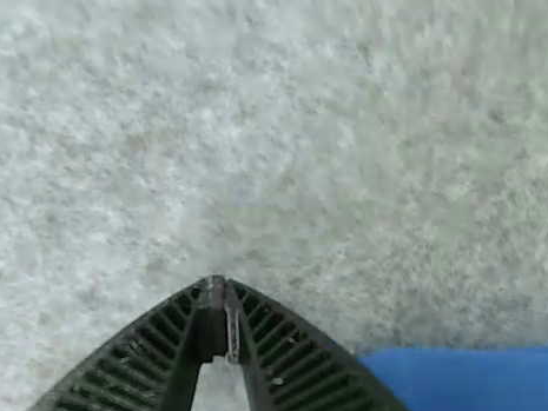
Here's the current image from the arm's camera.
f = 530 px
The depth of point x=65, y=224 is 12.3 centimetres.
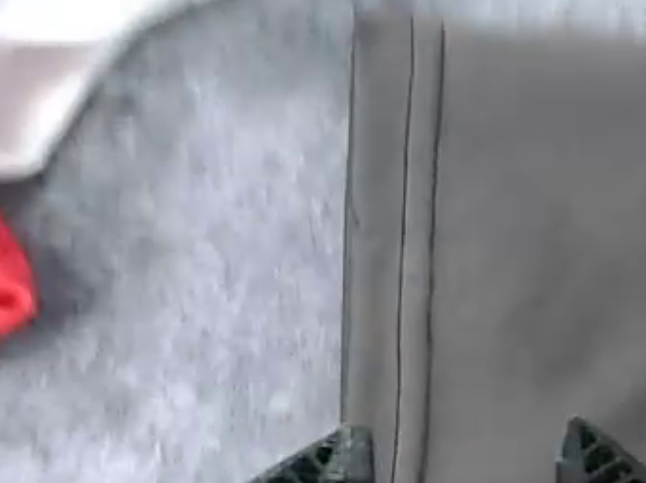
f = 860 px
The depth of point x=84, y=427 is 19.8 centimetres.
